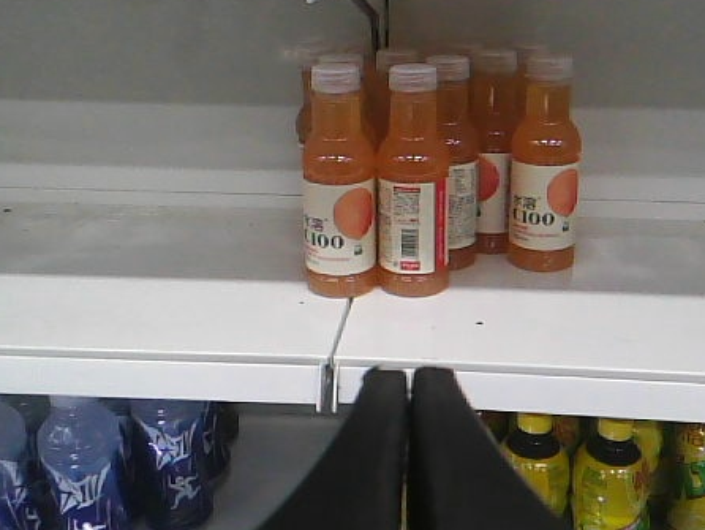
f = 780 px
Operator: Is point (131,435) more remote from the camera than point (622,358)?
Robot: yes
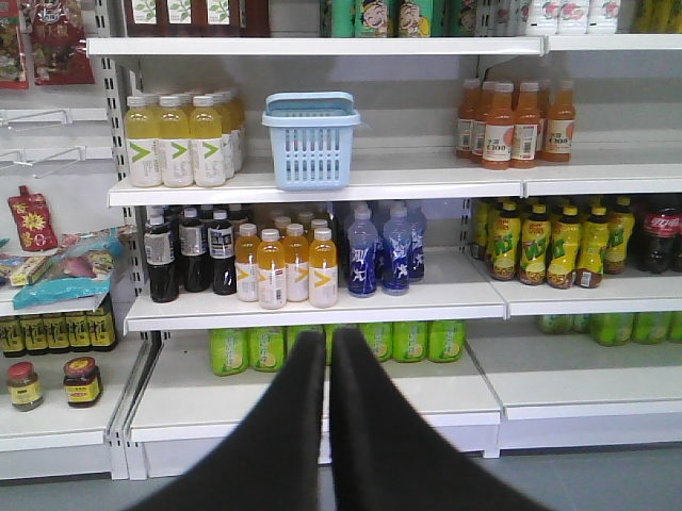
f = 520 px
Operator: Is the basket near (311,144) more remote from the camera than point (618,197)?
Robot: no
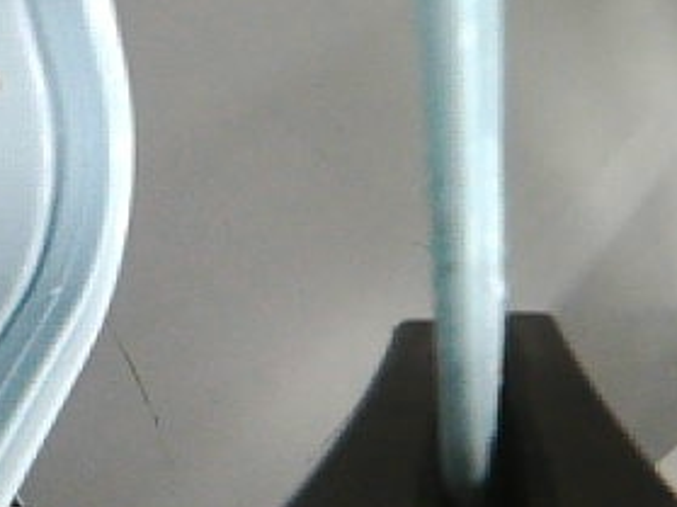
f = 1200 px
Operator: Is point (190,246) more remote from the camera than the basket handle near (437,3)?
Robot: yes
